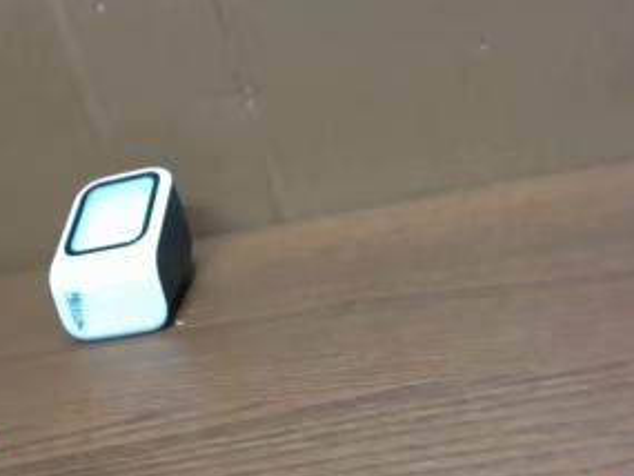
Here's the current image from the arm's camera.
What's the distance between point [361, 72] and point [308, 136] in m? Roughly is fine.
Estimated: 0.07 meters.
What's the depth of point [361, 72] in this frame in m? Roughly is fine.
0.59 meters, roughly.
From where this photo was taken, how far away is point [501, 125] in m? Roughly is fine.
0.59 meters from the camera.
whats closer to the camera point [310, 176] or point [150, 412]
Looks like point [150, 412].
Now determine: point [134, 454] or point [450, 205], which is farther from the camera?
That's point [450, 205].
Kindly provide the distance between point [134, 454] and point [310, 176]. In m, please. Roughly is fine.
They're about 0.31 meters apart.
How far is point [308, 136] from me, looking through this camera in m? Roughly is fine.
About 0.62 meters from the camera.
